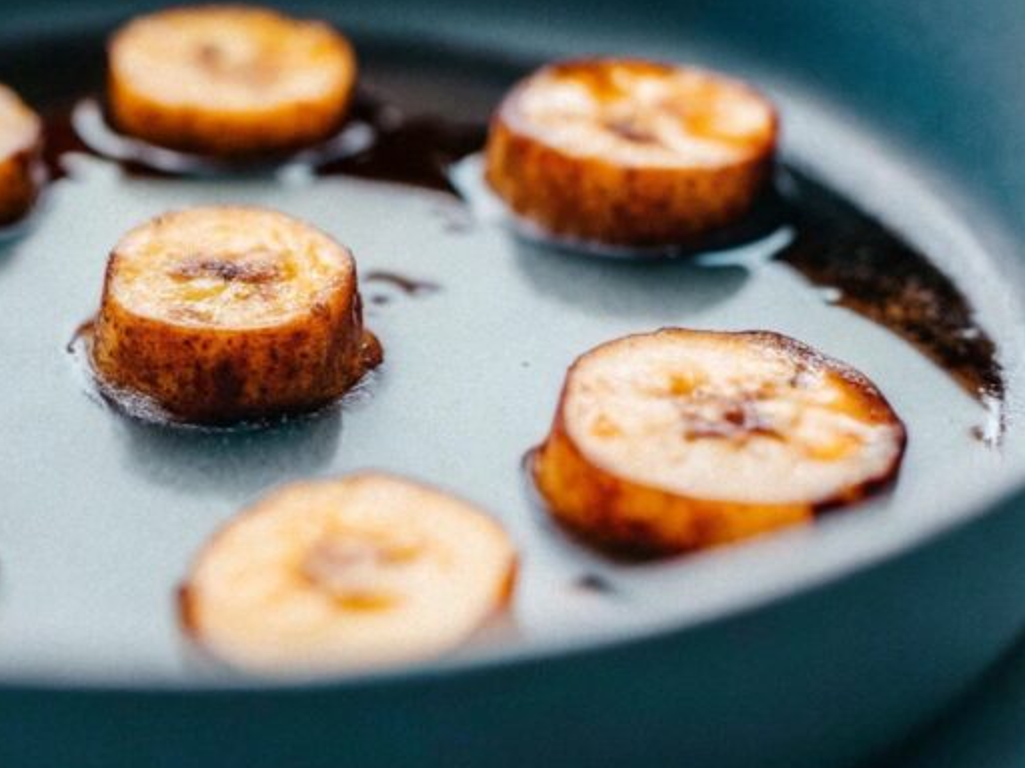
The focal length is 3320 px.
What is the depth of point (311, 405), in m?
0.326
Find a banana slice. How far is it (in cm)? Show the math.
Position in the image: (711, 439)
Edge pixels: (539, 455), (903, 427)
Apparent size = sqrt((903 - 539)^2 + (455 - 427)^2) = 365 px
True size: about 3.4 cm
Depth = focal length * true size / apparent size = 3320 * 3.4 / 365 = 30.9 cm
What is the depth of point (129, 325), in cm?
32.5
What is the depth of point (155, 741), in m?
0.244
